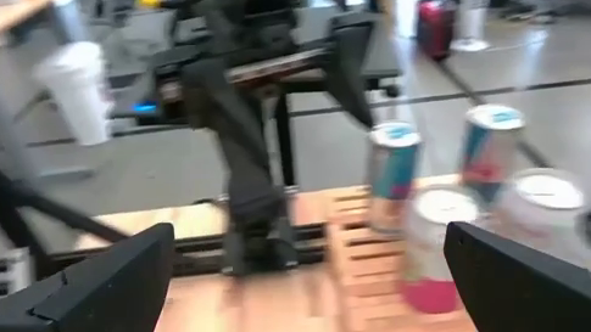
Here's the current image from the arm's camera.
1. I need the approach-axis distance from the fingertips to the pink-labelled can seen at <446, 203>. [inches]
8.2 in.
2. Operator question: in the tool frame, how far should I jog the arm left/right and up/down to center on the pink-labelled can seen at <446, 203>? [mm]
135 mm right and 91 mm down.
